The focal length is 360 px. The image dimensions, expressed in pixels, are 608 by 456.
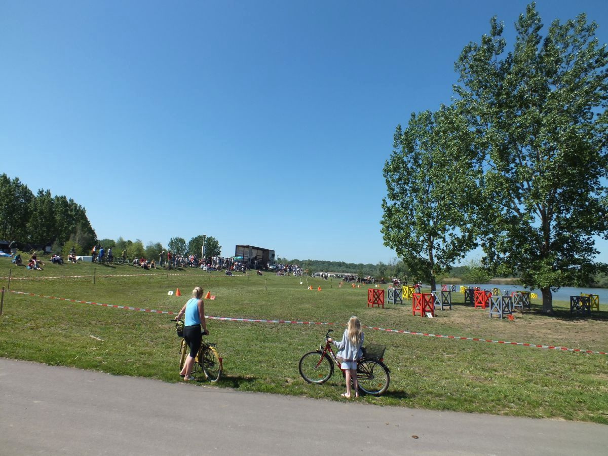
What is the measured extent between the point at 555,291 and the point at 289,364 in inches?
859

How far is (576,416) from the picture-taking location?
6.42 metres

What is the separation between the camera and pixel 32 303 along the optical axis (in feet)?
53.0

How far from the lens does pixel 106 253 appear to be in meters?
47.1

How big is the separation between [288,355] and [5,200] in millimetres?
92052

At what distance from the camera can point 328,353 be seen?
7723 millimetres

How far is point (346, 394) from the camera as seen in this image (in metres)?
6.84

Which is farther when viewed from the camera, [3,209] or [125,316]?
[3,209]

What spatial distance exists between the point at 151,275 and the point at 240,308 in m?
21.0

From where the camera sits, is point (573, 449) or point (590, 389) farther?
point (590, 389)

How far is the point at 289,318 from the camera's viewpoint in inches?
683

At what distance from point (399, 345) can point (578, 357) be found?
5.60 meters

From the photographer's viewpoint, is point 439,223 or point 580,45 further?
point 439,223

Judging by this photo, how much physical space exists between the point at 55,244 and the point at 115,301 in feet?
236

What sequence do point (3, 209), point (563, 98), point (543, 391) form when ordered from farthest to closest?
point (3, 209)
point (563, 98)
point (543, 391)

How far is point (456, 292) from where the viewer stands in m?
50.7

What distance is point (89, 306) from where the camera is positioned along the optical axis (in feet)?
55.8

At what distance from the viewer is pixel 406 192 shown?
34531 millimetres

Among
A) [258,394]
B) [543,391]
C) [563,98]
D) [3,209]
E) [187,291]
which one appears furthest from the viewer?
[3,209]

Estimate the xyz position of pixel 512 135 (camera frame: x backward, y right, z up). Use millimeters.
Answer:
(-23844, 13673, 6097)

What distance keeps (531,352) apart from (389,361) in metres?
5.72

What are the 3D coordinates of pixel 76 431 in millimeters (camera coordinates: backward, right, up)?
(-4711, -2944, -2636)

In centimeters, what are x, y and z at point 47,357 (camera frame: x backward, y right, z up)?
(-793, -560, -282)
